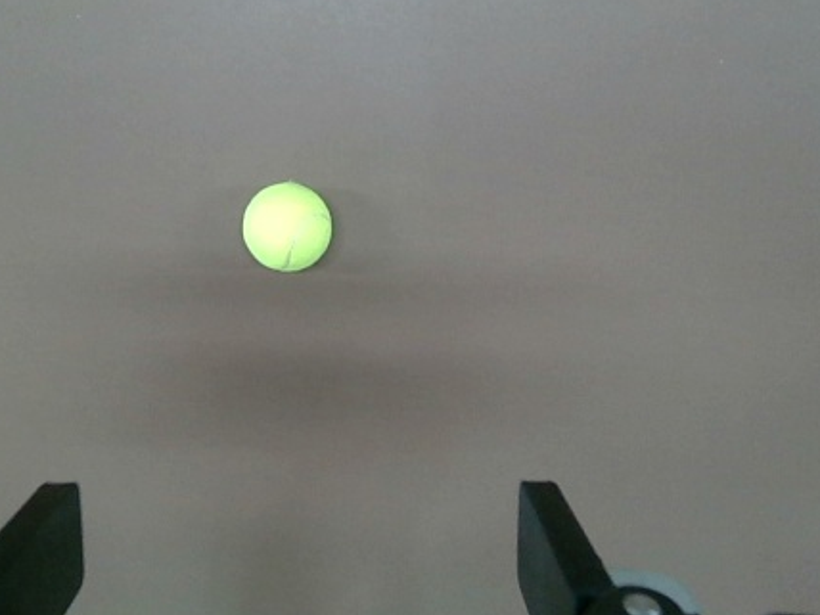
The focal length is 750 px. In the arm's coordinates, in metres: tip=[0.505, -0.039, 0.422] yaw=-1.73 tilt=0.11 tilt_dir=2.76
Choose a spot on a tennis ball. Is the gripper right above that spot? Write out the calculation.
Tennis ball: pixel (286, 225)
Going straight down, the gripper lands at: (348, 189)
Offset right in the image ≈ -0.043 m
Offset up in the image ≈ -0.016 m
Image right, in the arm's axes = (cos(yaw), sin(yaw)) = (cos(-1.73), sin(-1.73)) = (-0.159, -0.987)
Image up, in the arm's axes = (-sin(yaw), cos(yaw)) = (0.987, -0.159)
Move = offset right × image right + offset up × image up = -0.043 × (-0.159, -0.987) + (-0.016) × (0.987, -0.159) = (-0.009, 0.045) m
Target = tip + move = (0.505, -0.039) + (-0.009, 0.045) = (0.496, 0.006) m
Length of the move = √((-0.009)² + 0.045²) = 0.046 m
Lined up (within 0.02 m)? 0.046 ≥ 0.02, so no
